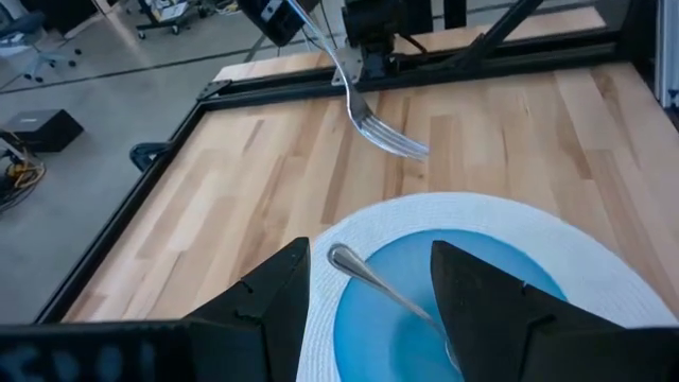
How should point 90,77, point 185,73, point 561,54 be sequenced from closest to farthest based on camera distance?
point 561,54 < point 185,73 < point 90,77

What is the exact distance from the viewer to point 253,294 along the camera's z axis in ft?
0.226

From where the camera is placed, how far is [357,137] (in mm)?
531

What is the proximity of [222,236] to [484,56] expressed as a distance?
1.541ft

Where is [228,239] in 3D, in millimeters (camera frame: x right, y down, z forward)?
(-151, 59, 457)

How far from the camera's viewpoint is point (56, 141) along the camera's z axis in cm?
271.7

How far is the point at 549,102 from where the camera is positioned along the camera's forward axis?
476mm

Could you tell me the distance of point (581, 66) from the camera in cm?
50.5

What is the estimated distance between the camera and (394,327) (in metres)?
0.317

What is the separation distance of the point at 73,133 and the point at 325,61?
305.4 centimetres

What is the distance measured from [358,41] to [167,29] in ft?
15.429

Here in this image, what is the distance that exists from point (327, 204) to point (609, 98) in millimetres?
401

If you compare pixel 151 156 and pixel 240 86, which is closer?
pixel 151 156

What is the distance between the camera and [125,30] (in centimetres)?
465.8

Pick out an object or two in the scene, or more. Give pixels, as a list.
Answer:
- suspended fork (363, 115)
- spoon (373, 278)

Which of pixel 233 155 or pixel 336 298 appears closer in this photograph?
pixel 336 298

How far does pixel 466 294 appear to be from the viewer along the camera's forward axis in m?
0.082

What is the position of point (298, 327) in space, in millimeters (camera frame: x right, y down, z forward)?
(-11, 34, 88)
